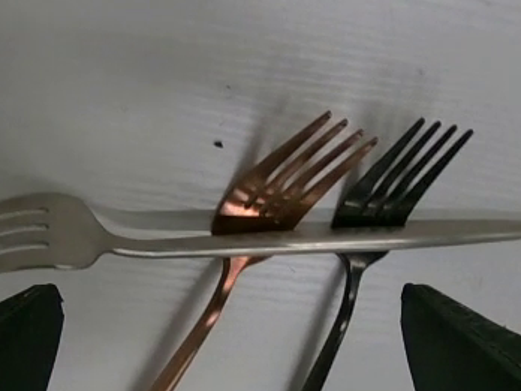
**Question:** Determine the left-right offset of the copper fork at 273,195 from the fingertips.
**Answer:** Right by 0.013 m

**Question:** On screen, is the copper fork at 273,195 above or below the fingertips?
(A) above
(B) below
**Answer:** (A)

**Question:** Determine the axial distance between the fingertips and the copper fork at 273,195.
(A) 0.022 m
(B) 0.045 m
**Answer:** (B)

